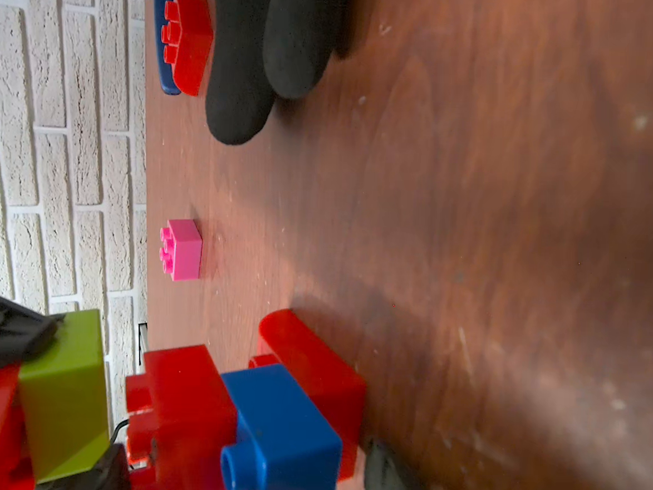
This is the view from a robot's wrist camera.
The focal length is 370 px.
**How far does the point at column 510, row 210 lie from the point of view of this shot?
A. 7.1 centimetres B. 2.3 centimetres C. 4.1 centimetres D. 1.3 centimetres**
A. 7.1 centimetres

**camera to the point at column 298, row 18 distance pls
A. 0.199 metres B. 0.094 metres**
B. 0.094 metres

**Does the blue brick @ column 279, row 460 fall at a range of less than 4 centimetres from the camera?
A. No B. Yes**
A. No

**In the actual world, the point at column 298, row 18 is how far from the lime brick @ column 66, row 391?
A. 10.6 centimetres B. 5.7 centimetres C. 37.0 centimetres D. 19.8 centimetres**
A. 10.6 centimetres

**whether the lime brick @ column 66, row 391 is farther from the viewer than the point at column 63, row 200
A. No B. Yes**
A. No

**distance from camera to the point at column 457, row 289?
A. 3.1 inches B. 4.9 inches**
A. 3.1 inches

